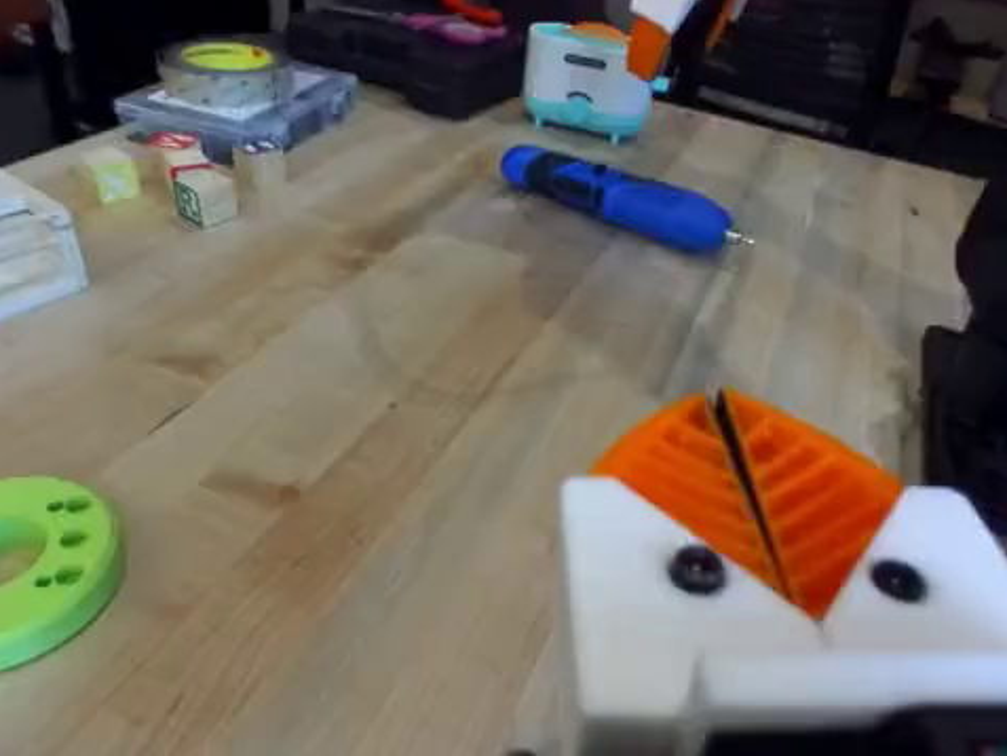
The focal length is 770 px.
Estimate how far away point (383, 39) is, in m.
0.81
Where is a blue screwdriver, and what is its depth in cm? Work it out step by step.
Location: (615, 197)
Opposite edges: (610, 224), (627, 174)
Size in the image = sqrt((627 - 610)^2 + (224 - 174)^2) = 53 px
True size: about 4.2 cm
Distance from the camera = focal length * true size / size in the image = 770 * 4.2 / 53 = 61.0 cm
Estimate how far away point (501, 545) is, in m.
0.36
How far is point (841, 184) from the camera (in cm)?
78.8
